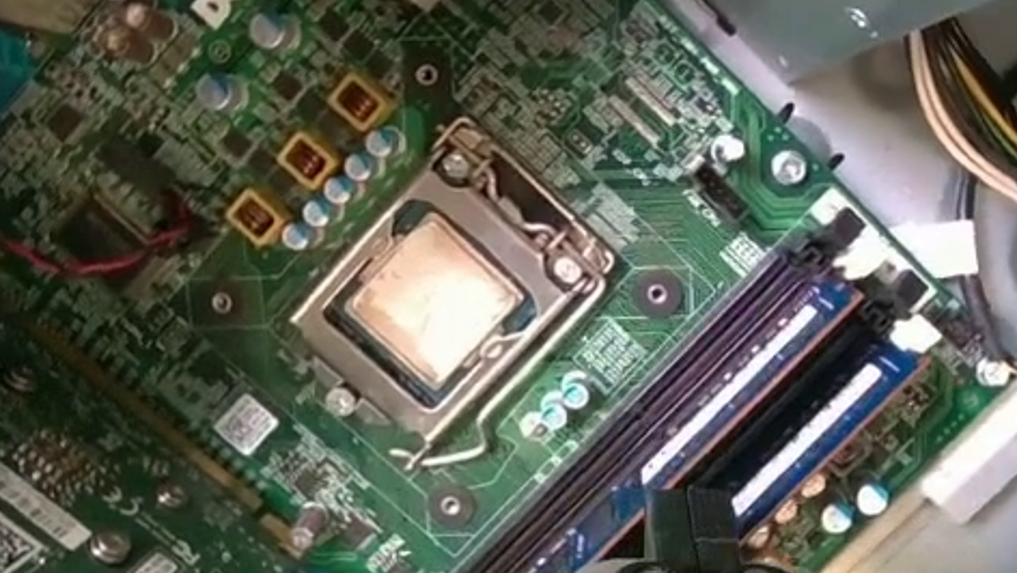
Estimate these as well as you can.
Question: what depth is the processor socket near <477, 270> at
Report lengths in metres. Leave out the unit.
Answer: 0.201

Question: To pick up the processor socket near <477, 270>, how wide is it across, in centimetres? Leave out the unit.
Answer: 6.7

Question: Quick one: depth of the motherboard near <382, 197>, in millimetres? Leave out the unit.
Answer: 200

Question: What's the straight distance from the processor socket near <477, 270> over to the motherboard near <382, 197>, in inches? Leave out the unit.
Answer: 1.1

